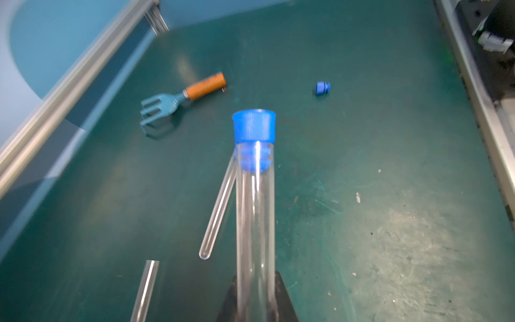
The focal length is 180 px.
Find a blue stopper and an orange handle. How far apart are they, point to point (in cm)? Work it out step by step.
Blue stopper: pixel (254, 122), depth ≈ 7.0 cm
Orange handle: pixel (213, 83), depth ≈ 35.2 cm
Offset in the image plane ≈ 16.8 cm
Depth offset = 35.2 − 7.0 = 28.2 cm
Straight-line distance = √(offset in the image plane² + depth offset²) = √(16.8² + 28.2²) = 32.8 cm
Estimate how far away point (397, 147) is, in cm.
22.3
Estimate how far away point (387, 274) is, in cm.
17.3
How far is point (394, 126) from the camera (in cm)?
23.6
